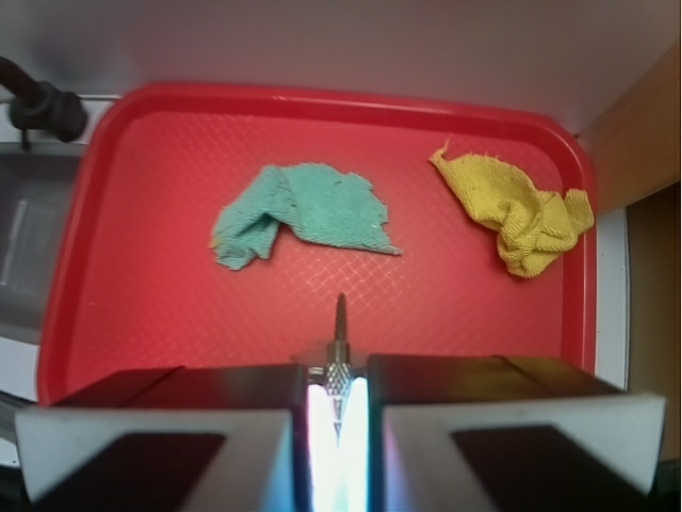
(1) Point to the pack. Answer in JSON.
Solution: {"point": null}
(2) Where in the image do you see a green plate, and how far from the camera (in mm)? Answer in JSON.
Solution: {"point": null, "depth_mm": null}
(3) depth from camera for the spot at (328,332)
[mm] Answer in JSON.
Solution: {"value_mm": 265}
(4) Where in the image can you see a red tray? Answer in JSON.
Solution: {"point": [128, 319]}
